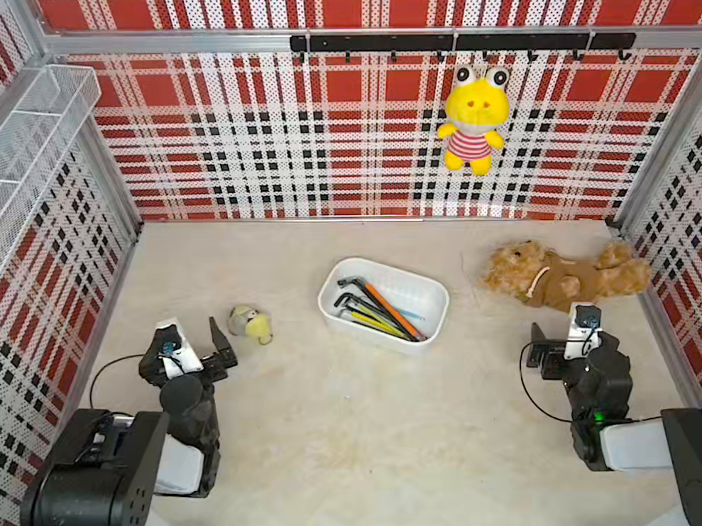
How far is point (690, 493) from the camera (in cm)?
48.9
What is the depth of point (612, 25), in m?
0.916
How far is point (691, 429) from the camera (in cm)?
50.2
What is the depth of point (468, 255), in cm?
118.7
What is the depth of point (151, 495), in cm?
50.8
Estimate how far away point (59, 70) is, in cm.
92.1
